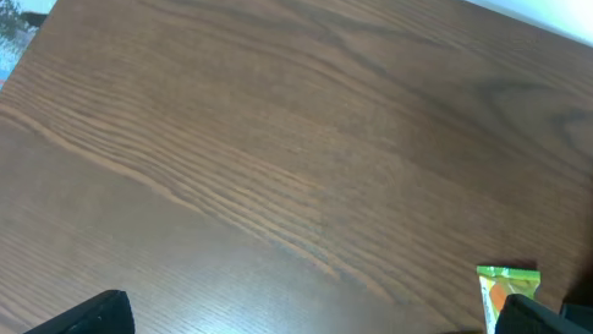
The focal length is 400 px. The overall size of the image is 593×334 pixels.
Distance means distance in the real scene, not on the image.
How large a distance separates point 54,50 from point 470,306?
56.0 centimetres

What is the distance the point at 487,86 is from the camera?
1.443 feet

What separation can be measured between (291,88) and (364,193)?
146 millimetres

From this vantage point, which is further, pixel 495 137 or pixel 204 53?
pixel 204 53

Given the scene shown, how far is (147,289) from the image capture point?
0.423 meters

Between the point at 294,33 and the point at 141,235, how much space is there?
28.8 cm

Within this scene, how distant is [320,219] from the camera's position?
1.390 ft

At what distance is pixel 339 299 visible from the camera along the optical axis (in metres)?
0.405

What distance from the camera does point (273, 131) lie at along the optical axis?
449mm

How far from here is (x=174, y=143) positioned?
0.456m

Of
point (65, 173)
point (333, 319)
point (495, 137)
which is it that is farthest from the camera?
point (65, 173)

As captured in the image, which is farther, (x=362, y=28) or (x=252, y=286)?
(x=362, y=28)

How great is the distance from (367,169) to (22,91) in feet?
1.382

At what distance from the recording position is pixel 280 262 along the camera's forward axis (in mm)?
418

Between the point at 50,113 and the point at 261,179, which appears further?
the point at 50,113

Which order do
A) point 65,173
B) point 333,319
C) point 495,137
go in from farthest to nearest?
point 65,173, point 495,137, point 333,319

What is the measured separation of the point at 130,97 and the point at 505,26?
1.465 feet

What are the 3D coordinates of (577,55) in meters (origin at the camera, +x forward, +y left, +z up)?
(0.438, -0.320, 0.127)

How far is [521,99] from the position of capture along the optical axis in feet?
1.422

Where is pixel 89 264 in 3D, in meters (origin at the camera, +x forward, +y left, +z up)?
(0.434, 0.223, -0.106)

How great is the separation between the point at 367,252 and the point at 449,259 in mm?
85

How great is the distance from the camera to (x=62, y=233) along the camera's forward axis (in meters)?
0.444

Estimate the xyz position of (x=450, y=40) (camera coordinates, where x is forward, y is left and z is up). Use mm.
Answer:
(455, -179, 146)
